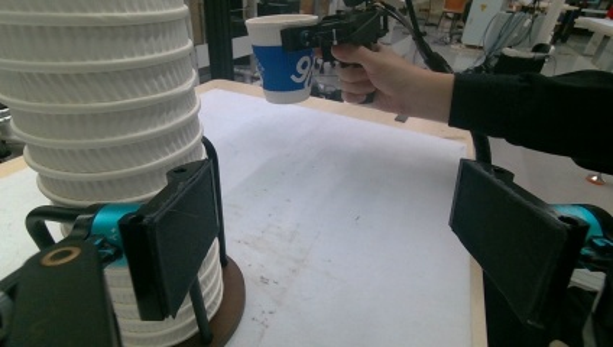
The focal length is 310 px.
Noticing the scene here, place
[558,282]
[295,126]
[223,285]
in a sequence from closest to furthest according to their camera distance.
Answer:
[558,282] < [223,285] < [295,126]

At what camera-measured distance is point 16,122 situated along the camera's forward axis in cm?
12.2

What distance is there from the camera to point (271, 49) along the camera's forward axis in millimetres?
341

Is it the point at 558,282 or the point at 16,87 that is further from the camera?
the point at 16,87

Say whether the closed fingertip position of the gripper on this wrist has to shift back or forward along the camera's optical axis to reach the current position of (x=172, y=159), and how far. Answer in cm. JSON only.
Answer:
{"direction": "forward", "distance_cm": 3.0}

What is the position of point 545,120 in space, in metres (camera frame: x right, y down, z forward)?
(0.261, -0.058, 0.339)

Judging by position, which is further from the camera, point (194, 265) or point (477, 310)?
point (477, 310)

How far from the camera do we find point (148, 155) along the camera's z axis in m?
0.14

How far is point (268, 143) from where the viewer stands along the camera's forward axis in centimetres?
46.9

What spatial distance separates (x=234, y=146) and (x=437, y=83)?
0.921ft

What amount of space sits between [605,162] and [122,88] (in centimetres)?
47.8

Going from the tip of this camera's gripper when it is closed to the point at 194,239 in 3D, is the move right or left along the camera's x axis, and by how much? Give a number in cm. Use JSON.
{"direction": "left", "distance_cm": 3.9}

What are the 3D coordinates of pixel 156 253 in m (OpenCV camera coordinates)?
(-0.031, 0.017, 0.065)

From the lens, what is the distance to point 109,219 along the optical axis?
0.247 feet

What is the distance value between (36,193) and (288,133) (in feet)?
1.07

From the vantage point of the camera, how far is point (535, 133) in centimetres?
34.9

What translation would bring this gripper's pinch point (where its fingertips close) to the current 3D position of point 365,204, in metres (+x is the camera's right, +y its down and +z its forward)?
(0.057, 0.028, 0.245)

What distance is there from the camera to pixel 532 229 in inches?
2.61

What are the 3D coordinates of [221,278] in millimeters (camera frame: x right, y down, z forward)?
(-63, 77, 231)

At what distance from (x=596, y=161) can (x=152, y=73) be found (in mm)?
460

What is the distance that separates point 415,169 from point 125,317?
14.64 inches

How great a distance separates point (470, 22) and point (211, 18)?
11.233 feet

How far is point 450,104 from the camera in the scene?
1.207 ft

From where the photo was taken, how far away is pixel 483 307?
0.25 m

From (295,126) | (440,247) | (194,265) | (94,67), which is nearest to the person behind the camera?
(194,265)

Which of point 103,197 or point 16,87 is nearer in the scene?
point 16,87

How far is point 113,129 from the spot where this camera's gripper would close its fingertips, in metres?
0.09
